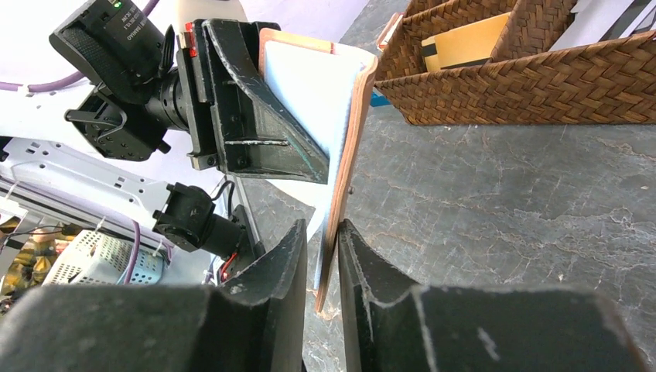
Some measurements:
Query: If the gripper's fingertips can travel only 0.08 m, is the basket at 586,84 within reach? Answer in JSON.
Result: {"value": false}
Query: Given that the brown cover at 353,141 won't move, must the basket at 586,84 go left or right to reach it? Answer in JSON.
Result: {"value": "left"}
Query: To reach the basket at 586,84 in this image, which way should the brown cover at 353,141 go vertically? Answer in JSON.
Result: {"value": "up"}
